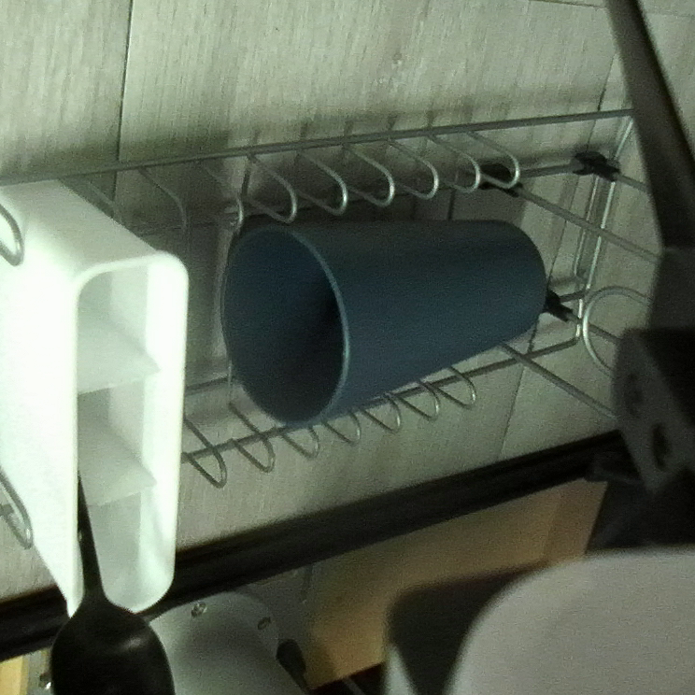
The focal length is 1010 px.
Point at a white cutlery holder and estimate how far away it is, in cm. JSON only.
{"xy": [94, 382], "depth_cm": 35.3}
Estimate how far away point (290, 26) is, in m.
0.449
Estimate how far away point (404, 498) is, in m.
0.644
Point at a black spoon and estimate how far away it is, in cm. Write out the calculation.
Position in the image: (113, 676)
Opposite edges: (50, 675), (147, 623)
Apparent size = √((147 - 50)² + (675 - 623)²) = 110 px
True size ≈ 3.7 cm
Distance from the camera = focal length × true size / apparent size = 1010 × 3.7 / 110 = 34.0 cm
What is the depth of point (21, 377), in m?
0.377
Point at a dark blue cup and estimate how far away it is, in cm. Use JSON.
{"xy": [374, 312], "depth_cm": 42.3}
